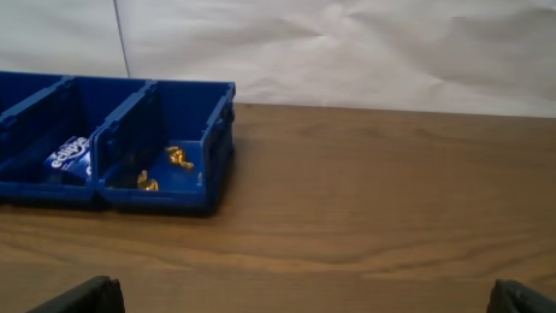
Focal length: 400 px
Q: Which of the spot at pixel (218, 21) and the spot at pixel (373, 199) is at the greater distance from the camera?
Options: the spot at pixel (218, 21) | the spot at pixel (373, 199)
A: the spot at pixel (218, 21)
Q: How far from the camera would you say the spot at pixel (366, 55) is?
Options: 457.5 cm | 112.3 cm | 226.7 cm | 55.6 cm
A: 55.6 cm
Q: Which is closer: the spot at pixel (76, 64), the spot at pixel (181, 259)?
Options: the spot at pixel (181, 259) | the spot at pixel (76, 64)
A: the spot at pixel (181, 259)
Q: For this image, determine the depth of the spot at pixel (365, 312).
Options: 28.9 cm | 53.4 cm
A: 28.9 cm
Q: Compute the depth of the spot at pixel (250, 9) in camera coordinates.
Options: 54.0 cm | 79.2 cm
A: 54.0 cm
